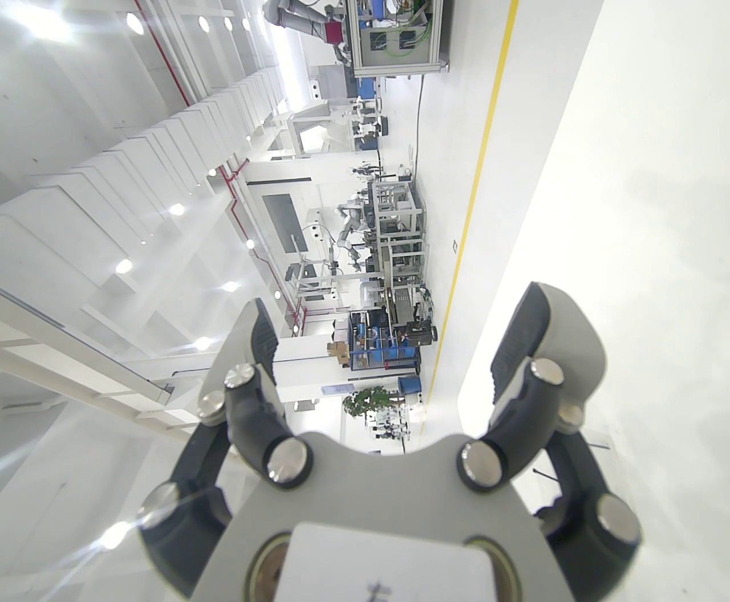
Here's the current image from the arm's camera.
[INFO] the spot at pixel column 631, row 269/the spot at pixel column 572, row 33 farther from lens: the spot at pixel column 572, row 33
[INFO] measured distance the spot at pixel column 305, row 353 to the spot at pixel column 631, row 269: 6575 mm
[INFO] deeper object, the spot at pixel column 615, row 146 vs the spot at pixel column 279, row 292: the spot at pixel column 279, row 292
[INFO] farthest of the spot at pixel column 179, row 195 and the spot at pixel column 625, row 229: the spot at pixel column 179, row 195
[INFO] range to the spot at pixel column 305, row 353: 6166 mm
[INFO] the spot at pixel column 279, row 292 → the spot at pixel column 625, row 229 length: 7490 mm
